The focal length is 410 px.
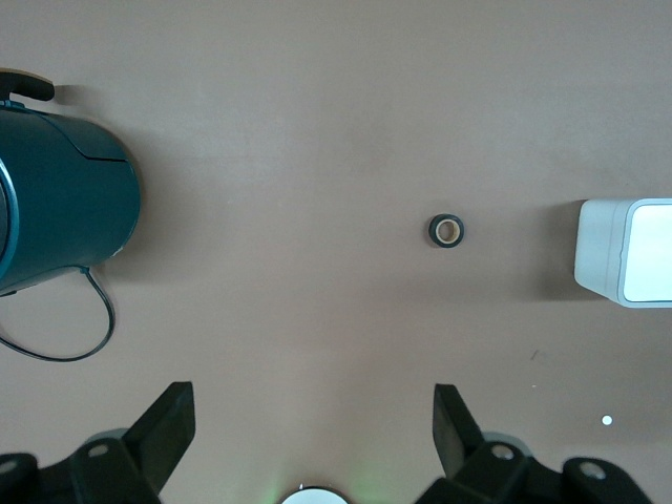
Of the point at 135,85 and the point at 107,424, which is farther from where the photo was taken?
the point at 107,424

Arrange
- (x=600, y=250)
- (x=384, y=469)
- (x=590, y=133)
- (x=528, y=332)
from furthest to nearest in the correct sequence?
(x=384, y=469) > (x=528, y=332) > (x=590, y=133) > (x=600, y=250)

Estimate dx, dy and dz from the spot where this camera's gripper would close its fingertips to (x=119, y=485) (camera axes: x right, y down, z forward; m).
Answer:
(-0.037, -0.013, -0.078)

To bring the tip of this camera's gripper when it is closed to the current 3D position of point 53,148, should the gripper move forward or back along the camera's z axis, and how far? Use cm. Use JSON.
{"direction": "forward", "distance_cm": 29.9}

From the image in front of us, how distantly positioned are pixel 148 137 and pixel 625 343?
0.86 m

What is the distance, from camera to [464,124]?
625 mm

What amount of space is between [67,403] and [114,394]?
0.285 ft

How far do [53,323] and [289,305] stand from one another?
40.1cm

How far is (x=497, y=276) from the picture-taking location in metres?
0.67

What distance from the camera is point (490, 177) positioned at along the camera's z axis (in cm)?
64.0

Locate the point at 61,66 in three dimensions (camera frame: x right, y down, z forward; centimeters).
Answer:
(-41.7, -28.5, 60.5)

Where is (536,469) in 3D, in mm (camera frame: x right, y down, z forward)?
(51, 55, 104)

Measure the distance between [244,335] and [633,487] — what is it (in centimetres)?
64.2

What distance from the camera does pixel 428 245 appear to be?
0.66 metres

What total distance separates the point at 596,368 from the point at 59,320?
0.92 meters

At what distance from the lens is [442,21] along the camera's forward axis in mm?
598

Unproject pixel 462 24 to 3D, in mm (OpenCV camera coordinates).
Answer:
(183, -344, 599)

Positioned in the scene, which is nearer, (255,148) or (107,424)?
(255,148)

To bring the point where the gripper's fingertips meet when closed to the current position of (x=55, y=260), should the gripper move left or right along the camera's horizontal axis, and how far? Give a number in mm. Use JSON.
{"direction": "left", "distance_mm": 325}

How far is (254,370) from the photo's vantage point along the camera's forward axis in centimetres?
69.8

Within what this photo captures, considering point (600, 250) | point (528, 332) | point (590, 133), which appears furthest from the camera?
point (528, 332)

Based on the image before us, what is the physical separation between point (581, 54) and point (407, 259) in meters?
0.41

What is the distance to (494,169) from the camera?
63.8cm

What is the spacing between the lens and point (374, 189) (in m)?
0.64

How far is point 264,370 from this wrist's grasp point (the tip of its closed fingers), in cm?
56.3

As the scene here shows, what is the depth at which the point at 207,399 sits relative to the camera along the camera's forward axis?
2.324 ft
